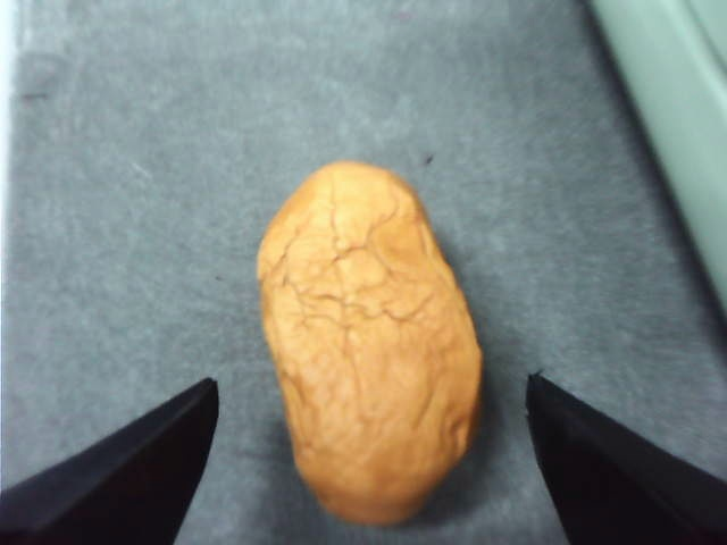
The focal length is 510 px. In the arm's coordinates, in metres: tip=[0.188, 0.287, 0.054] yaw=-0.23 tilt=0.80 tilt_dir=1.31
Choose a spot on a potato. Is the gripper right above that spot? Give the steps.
Potato: pixel (367, 323)
Going straight down, the gripper lands at: (376, 393)
Gap right in the image ~ -0.003 m
Gap up in the image ~ 0.013 m
Image right, in the arm's axes = (cos(yaw), sin(yaw)) = (cos(-0.23), sin(-0.23)) = (0.974, -0.228)
Image up, in the arm's axes = (-sin(yaw), cos(yaw)) = (0.228, 0.974)
Move = gap right * image right + gap up * image up = -0.003 * (0.974, -0.228) + 0.013 * (0.228, 0.974) = (0.000, 0.013) m
Target = tip + move = (0.188, 0.287) + (0.000, 0.013) = (0.188, 0.300) m
Length of the move = sqrt(0.000**2 + 0.013**2) = 0.013 m
Lined up (within 0.02 m)? 0.013 < 0.02, so yes
